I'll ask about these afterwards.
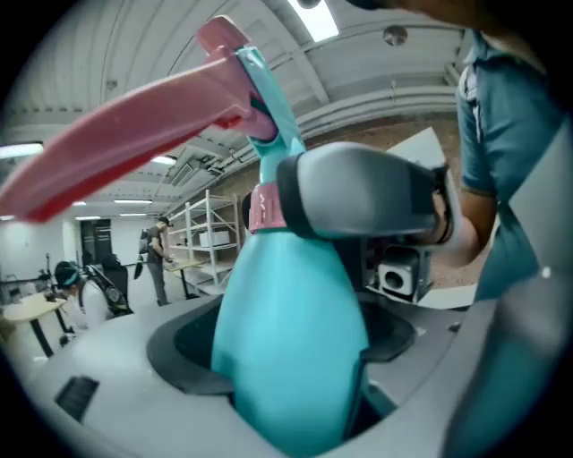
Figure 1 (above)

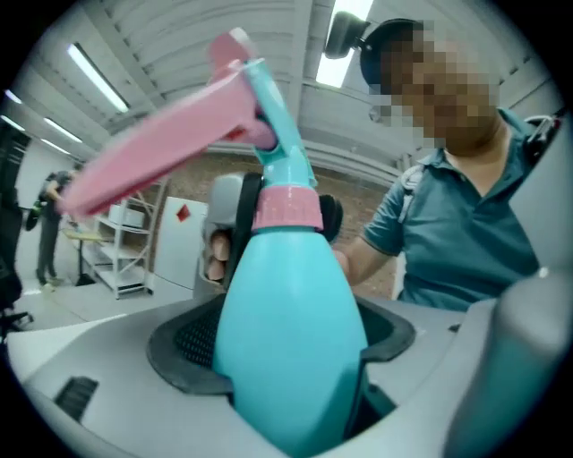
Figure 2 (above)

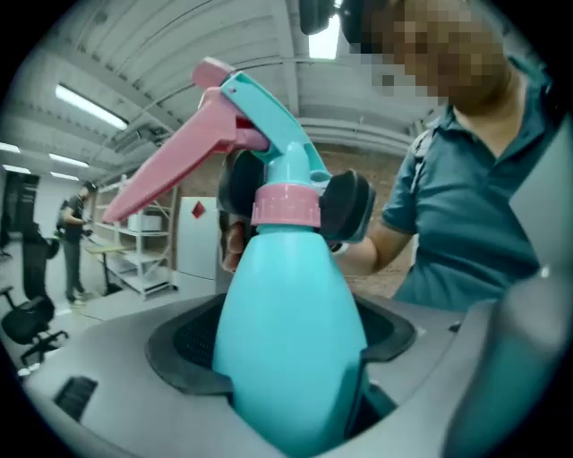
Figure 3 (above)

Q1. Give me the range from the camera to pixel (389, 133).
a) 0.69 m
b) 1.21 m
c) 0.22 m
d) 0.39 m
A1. b

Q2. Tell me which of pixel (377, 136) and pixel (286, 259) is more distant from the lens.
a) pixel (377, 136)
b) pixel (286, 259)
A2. a

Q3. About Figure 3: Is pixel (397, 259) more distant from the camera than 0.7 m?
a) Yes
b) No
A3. a

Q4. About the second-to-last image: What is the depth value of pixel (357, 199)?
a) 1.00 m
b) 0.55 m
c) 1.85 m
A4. c

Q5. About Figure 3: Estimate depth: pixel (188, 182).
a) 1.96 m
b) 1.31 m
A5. a

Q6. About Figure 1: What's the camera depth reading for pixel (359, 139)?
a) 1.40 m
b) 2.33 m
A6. a

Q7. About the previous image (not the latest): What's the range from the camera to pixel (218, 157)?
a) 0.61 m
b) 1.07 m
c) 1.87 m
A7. c

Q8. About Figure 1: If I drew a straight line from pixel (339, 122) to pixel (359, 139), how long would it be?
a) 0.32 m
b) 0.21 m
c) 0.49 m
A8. a

